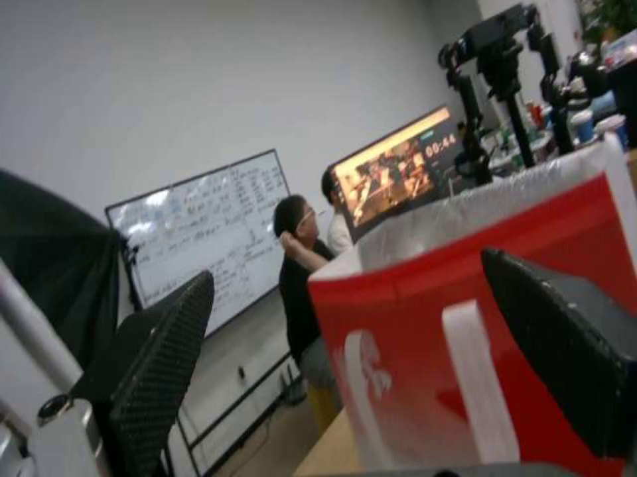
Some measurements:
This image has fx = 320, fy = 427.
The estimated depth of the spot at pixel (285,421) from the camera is 106.4 inches.
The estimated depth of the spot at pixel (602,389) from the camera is 2.7 inches.
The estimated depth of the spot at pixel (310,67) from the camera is 143.1 inches.
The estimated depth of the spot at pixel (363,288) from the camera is 10.4 inches.
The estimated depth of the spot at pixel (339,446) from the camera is 25.4 inches.
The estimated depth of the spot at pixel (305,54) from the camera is 143.0 inches.
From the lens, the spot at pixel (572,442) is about 8.4 inches away.
